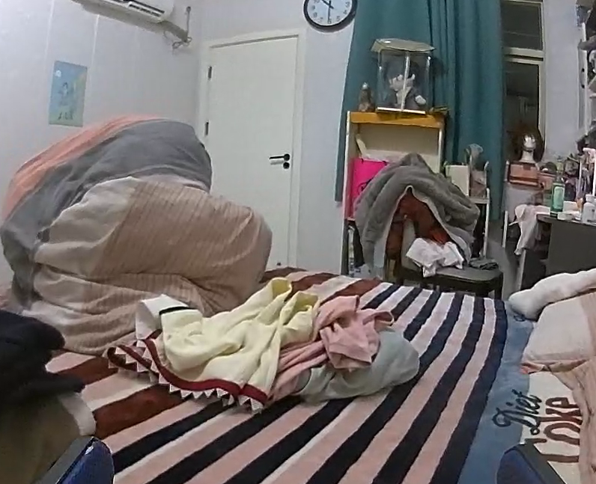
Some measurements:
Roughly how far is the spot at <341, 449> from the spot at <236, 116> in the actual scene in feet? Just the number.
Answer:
11.3
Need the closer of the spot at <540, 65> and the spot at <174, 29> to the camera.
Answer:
spot at <540, 65>
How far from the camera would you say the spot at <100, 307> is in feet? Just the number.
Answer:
2.7
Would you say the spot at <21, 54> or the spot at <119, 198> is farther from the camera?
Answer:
spot at <21, 54>
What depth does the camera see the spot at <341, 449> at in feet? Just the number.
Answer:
1.8
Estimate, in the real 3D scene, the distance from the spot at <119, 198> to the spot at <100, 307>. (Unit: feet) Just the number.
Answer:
0.7
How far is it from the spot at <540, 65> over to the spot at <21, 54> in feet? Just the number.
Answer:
10.9
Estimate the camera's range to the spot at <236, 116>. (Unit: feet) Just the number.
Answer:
12.1
